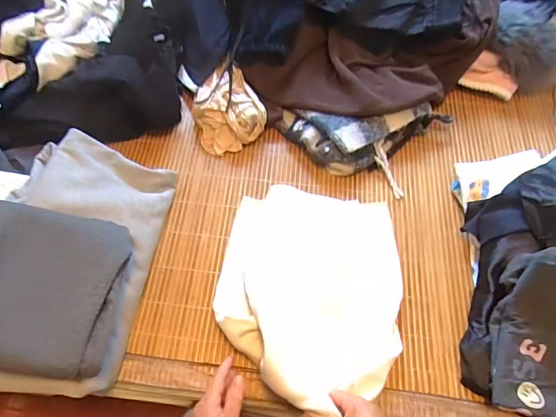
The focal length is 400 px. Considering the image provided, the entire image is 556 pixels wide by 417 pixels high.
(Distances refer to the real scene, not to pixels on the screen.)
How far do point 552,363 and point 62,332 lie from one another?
68.1cm

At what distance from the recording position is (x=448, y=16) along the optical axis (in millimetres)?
854

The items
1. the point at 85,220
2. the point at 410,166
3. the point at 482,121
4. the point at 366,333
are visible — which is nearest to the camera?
the point at 85,220

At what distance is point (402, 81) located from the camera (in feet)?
2.771

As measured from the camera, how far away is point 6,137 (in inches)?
29.40

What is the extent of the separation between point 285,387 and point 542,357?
1.248ft

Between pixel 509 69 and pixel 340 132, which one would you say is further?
pixel 509 69

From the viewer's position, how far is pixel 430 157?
846mm

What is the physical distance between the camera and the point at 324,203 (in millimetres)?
748

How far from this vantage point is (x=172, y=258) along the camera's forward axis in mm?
681

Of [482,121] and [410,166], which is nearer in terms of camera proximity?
[410,166]

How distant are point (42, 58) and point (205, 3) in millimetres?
340

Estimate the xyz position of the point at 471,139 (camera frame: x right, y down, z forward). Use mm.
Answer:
(400, -142, 880)

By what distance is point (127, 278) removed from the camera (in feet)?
1.951

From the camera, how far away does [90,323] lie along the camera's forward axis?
1.650 feet

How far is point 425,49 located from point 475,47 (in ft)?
0.307

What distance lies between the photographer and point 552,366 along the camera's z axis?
58.7cm

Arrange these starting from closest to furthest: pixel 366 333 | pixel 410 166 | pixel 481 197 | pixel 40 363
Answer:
1. pixel 40 363
2. pixel 366 333
3. pixel 481 197
4. pixel 410 166

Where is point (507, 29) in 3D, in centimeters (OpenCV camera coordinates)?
(45.8, -35.8, 87.2)

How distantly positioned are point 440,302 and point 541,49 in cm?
56.6

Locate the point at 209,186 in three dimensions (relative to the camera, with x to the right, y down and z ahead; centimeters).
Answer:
(-13.3, -4.0, 76.2)

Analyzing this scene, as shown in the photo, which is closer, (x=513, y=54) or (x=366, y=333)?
(x=366, y=333)

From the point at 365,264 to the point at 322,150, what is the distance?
230mm
